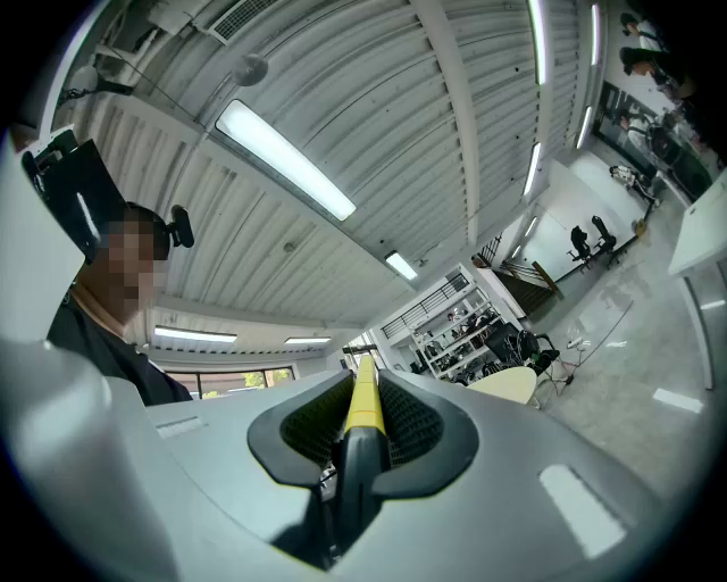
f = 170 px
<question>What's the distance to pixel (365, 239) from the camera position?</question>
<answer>I'd say 92.6 inches.</answer>
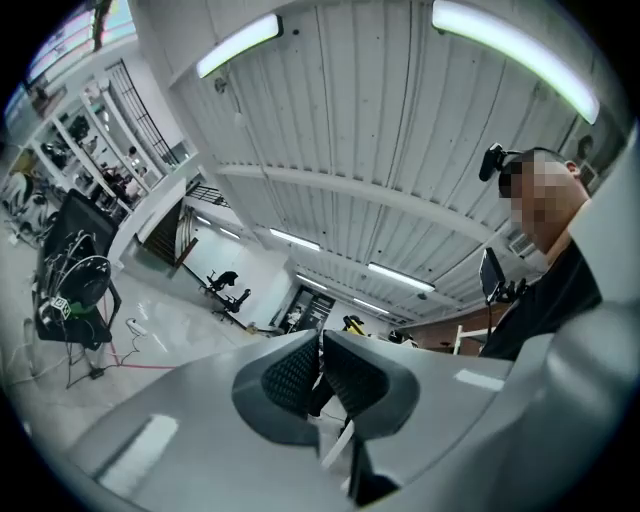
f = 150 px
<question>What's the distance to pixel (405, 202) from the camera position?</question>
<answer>I'd say 59.0 inches.</answer>
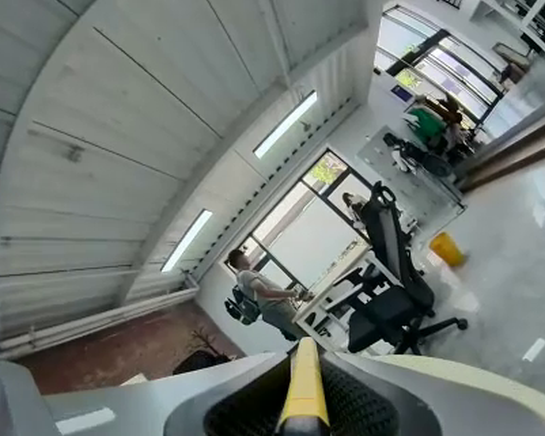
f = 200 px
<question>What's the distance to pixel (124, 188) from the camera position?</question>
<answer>I'd say 77.4 inches.</answer>
